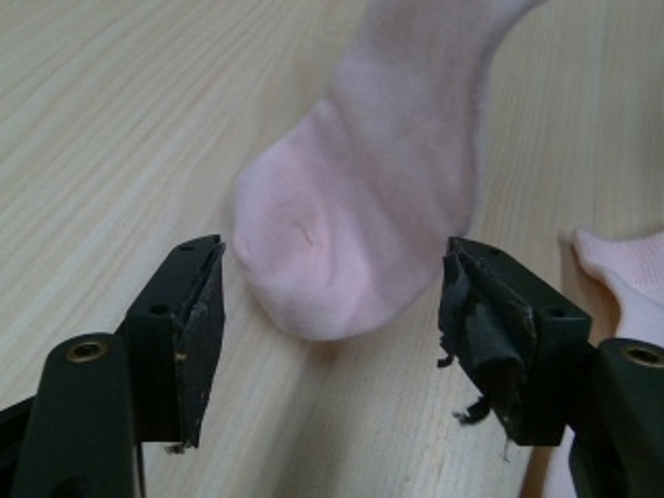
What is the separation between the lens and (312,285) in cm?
15.4

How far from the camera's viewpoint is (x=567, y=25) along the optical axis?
0.979 feet

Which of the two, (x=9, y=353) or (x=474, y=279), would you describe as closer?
(x=474, y=279)

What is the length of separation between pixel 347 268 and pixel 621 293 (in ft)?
0.327

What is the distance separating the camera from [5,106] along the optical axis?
195 millimetres

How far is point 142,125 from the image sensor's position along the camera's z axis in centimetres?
19.9

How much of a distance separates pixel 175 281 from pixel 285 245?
3.37 inches

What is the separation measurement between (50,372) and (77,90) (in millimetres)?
195

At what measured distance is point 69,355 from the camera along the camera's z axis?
62mm

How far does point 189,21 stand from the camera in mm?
251

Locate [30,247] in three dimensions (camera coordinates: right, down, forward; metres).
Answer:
(-0.111, 0.000, 0.156)

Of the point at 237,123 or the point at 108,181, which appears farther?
the point at 237,123

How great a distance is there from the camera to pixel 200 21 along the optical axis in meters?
0.252

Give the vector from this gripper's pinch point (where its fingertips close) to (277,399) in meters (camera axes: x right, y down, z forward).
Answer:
(-0.017, 0.039, 0.026)

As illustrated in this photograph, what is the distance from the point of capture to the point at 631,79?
0.271 m

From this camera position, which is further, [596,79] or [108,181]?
[596,79]

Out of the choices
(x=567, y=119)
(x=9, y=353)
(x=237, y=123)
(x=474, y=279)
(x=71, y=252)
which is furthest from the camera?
(x=567, y=119)

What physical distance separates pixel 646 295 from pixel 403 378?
0.101 metres

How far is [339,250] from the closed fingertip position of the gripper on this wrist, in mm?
48

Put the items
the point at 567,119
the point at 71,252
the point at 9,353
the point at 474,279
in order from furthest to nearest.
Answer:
the point at 567,119
the point at 71,252
the point at 9,353
the point at 474,279

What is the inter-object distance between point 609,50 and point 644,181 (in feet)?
0.368

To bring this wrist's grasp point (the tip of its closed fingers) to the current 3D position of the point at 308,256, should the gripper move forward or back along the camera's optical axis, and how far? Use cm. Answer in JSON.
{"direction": "forward", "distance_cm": 4.7}

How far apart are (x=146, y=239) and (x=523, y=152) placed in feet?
0.577

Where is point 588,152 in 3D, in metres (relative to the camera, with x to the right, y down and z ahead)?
(0.123, -0.047, 0.228)

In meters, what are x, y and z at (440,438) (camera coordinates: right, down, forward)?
(0.033, 0.058, 0.140)

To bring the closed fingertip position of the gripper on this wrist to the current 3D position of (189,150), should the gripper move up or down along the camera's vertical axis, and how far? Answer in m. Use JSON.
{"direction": "up", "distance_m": 0.051}

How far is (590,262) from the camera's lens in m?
0.180
